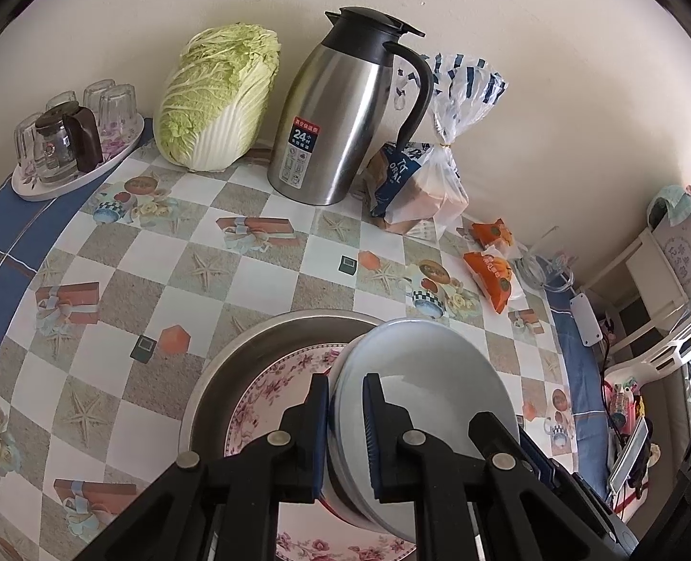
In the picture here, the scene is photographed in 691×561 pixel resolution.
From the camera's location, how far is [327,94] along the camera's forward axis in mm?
283

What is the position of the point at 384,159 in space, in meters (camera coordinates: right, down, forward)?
(0.053, -0.166, 0.377)

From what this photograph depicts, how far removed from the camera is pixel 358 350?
0.396ft

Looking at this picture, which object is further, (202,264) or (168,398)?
(202,264)

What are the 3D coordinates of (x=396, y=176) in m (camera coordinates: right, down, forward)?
(0.064, -0.132, 0.353)

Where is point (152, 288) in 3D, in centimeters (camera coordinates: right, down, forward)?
(-19.0, 0.3, 24.4)

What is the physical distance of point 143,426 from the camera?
6.83 inches

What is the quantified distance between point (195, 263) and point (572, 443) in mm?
587

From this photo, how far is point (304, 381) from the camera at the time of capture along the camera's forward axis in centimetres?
21.3

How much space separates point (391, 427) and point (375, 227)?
1.142ft

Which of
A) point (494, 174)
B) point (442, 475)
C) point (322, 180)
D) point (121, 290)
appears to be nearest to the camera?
point (442, 475)

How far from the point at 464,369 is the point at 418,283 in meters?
0.228

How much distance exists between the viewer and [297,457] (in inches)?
2.73

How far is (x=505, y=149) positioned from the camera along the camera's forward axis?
0.427m

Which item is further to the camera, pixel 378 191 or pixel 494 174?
pixel 494 174

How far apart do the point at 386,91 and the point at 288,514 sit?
42.6 cm

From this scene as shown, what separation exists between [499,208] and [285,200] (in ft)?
1.362

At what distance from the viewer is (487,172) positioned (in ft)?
1.540

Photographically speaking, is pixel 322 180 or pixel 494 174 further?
pixel 494 174

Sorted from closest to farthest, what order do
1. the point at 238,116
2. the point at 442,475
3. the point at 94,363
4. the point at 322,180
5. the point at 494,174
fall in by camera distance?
the point at 442,475, the point at 94,363, the point at 238,116, the point at 322,180, the point at 494,174

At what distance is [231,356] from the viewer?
0.602ft

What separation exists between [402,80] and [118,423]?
18.12 inches

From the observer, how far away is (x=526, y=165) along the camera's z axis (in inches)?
17.35
